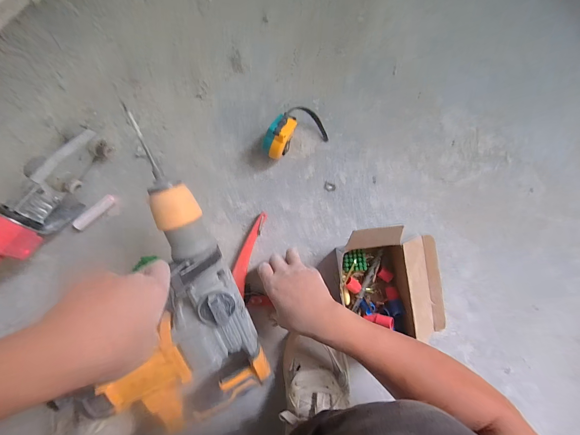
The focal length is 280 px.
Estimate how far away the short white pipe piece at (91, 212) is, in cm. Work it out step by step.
Edges: (73, 228), (115, 196)
True size ≈ 9.4 cm
Apparent size = √((115 - 73)² + (228 - 196)²) = 53 px
Distance from the camera = focal length × true size / apparent size = 280 × 9.4 / 53 = 49.7 cm
